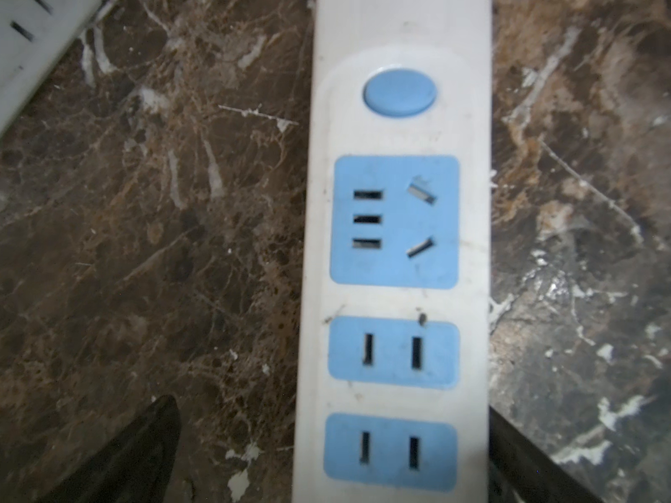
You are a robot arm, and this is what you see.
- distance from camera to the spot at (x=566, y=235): 10 cm
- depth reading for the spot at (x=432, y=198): 8 cm
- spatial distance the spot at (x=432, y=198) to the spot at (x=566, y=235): 6 cm
